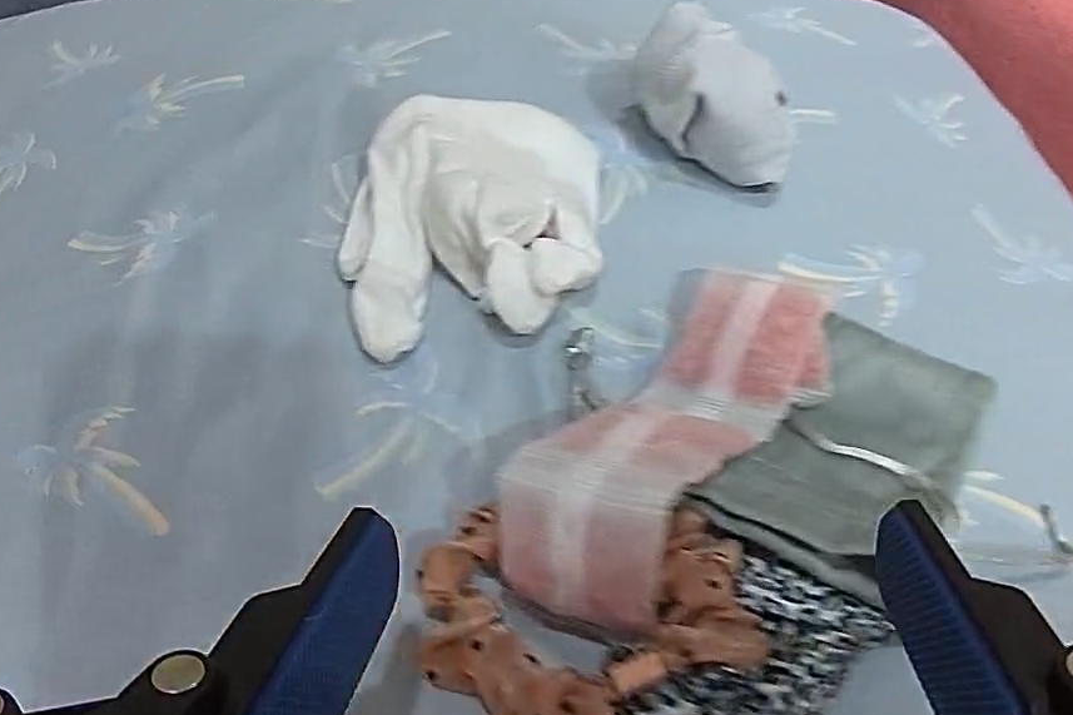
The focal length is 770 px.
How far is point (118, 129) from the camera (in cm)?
25.4
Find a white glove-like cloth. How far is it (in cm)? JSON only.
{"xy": [470, 214], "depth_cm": 22.0}
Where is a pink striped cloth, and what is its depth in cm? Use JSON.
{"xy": [662, 455], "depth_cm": 17.3}
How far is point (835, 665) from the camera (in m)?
0.164
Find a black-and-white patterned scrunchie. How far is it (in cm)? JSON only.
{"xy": [753, 686], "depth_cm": 15.5}
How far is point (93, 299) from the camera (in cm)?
20.3
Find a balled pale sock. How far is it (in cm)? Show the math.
Pixel: (715, 103)
Opposite edges: (644, 38), (788, 166)
Apparent size = sqrt((788 - 644)^2 + (166 - 38)^2) = 193 px
Actual size ≈ 6.8 cm
Distance from the camera = focal length * actual size / apparent size = 770 * 6.8 / 193 = 27.1 cm
